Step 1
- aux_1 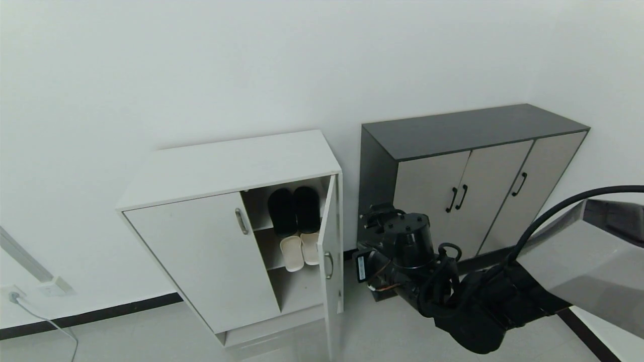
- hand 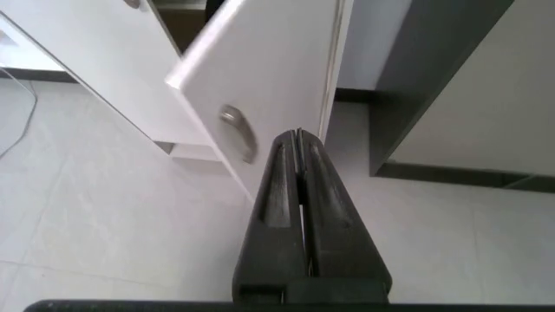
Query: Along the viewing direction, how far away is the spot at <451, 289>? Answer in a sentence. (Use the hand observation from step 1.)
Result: It's 0.849 meters away.
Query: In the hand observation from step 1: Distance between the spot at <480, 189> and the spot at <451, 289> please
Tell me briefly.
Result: ~0.344 meters
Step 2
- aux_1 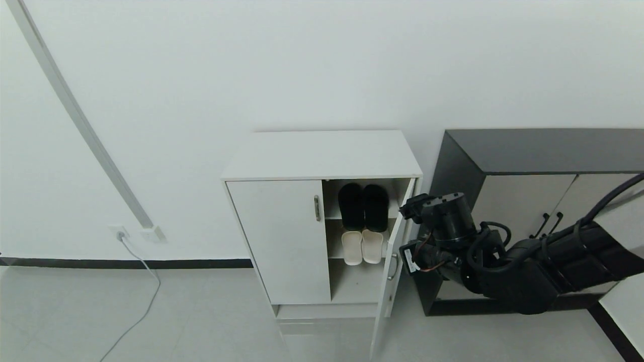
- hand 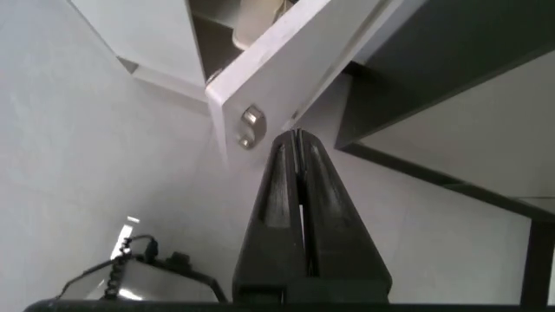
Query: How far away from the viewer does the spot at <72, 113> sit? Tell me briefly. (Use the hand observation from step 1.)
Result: Depth: 1.196 meters.
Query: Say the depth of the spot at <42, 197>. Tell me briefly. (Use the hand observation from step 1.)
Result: 1.070 meters.
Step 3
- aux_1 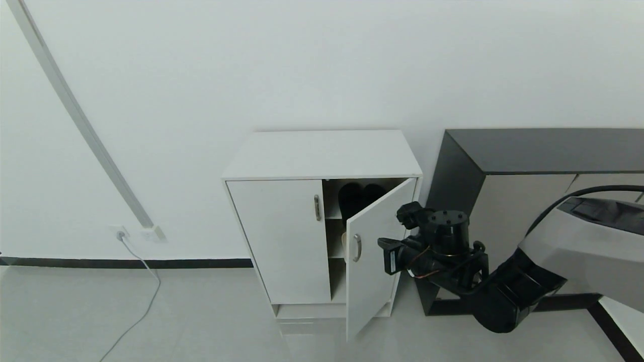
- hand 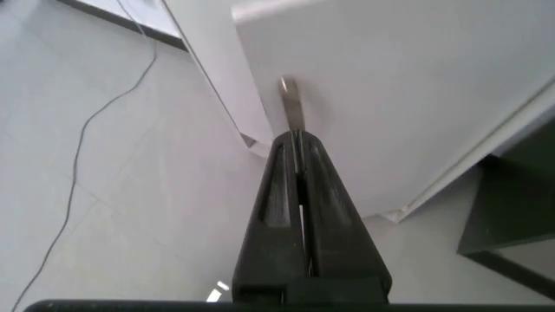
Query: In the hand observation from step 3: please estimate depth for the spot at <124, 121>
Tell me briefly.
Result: Somewhere near 1.240 meters.
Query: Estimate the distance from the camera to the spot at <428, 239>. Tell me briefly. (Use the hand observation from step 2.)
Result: Depth: 1.057 meters.
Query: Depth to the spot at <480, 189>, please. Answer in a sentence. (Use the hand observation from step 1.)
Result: It's 0.939 meters away.
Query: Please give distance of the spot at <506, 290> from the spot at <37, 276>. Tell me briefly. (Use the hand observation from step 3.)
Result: Somewhere around 1.572 meters.
